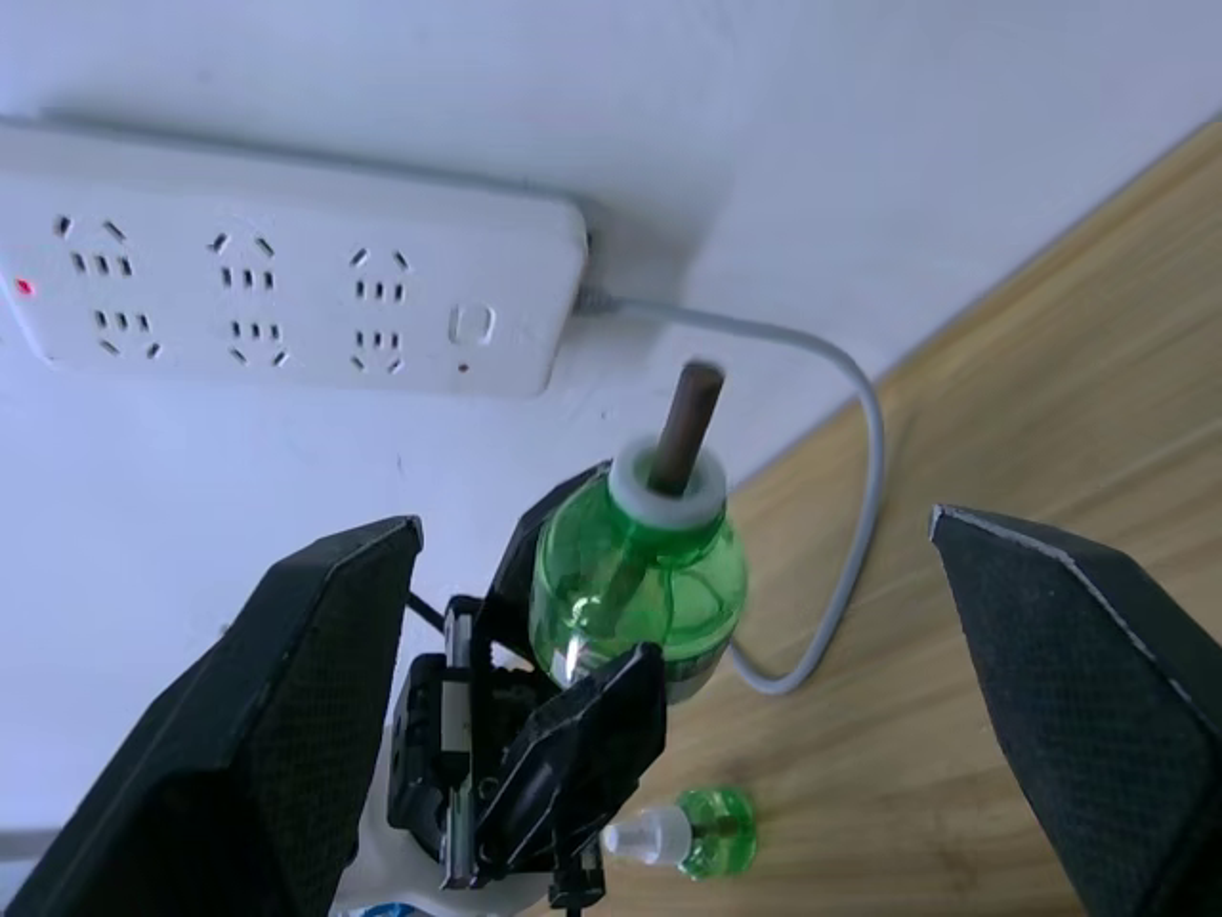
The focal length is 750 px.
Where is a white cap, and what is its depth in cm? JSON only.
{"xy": [655, 835], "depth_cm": 38.1}
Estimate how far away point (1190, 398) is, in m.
0.260
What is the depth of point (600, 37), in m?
0.233
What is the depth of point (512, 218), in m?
0.266
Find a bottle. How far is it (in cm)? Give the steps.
Position in the image: (701, 835)
Edges: (673, 804), (685, 874)
Span in the image = √((685 - 673)² + (874 - 804)²) = 71 px
Actual span ≈ 3.6 cm
Depth = focal length × actual span / span in the image = 750 × 3.6 / 71 = 38.0 cm
